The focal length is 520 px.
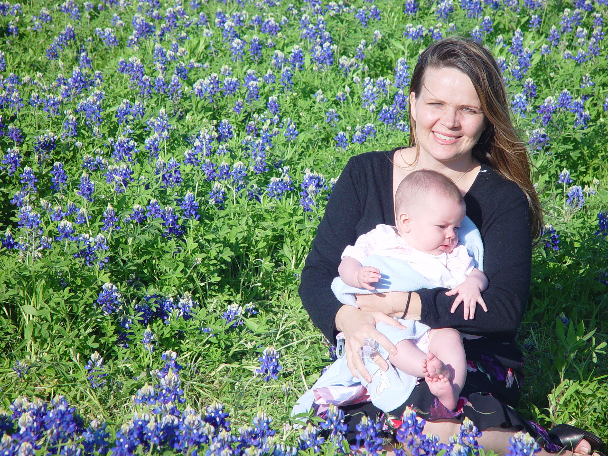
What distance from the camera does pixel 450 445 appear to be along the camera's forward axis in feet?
6.31

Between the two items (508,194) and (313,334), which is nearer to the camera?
(508,194)

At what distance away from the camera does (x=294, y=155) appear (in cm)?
436

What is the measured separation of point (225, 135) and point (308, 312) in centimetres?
236

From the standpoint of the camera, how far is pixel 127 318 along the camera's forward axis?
3077 mm

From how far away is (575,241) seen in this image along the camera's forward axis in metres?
3.68

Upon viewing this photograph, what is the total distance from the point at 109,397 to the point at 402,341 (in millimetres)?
1658

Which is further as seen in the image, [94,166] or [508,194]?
[94,166]

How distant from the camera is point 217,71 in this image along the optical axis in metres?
5.54

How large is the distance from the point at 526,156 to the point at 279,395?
1917 mm

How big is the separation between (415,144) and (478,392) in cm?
146

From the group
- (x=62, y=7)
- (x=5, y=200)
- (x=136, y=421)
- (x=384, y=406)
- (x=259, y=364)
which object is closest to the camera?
(x=136, y=421)

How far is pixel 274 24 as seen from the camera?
6202mm

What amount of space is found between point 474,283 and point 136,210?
6.89 ft

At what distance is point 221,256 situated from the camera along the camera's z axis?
3309 mm

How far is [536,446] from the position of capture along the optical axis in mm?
1903

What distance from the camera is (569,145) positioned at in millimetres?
4407

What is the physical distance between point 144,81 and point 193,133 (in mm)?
849

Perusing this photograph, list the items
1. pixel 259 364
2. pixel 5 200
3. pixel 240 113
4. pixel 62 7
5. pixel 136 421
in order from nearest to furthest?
pixel 136 421, pixel 259 364, pixel 5 200, pixel 240 113, pixel 62 7

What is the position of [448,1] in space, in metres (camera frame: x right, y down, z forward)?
(1.78, -2.78, 6.41)

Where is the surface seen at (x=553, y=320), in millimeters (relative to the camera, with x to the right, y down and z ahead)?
(1641, 610, 3430)

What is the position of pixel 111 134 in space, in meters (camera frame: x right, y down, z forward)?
(-1.67, -0.81, 4.52)

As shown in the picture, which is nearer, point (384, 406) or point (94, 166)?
point (384, 406)
